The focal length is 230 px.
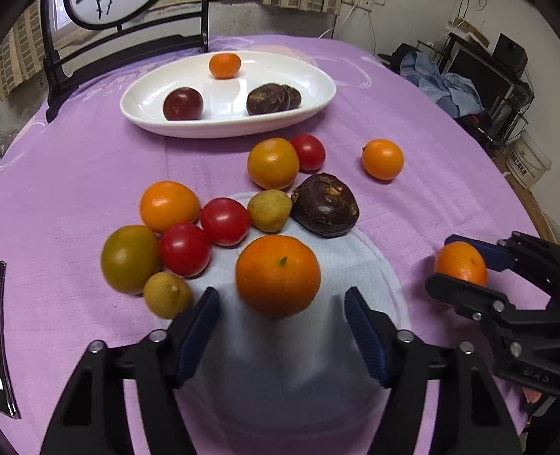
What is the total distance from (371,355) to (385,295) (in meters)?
0.07

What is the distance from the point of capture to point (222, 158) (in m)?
0.18

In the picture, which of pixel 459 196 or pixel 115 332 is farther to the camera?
pixel 459 196

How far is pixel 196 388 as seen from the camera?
92mm

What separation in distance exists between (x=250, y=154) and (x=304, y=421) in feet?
0.56

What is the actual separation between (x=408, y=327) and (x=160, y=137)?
10.43 inches

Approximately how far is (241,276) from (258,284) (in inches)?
0.41

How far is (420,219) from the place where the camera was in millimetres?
173

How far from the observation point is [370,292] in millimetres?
134

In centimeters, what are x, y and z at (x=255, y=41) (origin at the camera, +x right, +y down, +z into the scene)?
(-5.6, -42.5, 39.0)

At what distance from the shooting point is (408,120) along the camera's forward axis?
270 mm

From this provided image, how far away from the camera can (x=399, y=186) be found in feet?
0.63

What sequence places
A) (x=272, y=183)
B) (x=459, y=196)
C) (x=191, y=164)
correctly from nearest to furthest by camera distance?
(x=272, y=183)
(x=191, y=164)
(x=459, y=196)

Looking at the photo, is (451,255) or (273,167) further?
(273,167)

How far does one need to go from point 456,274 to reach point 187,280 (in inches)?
6.33

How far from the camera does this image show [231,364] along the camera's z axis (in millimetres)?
103

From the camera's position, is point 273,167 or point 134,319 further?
point 273,167

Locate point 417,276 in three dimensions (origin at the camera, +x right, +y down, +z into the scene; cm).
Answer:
(10.1, 3.5, 14.3)

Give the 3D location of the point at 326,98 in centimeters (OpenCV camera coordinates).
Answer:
(4.9, -13.8, 21.1)

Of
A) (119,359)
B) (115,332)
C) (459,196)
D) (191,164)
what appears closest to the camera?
(119,359)

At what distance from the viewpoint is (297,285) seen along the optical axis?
0.10m

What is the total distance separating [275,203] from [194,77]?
271 millimetres

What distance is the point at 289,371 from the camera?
0.340 ft
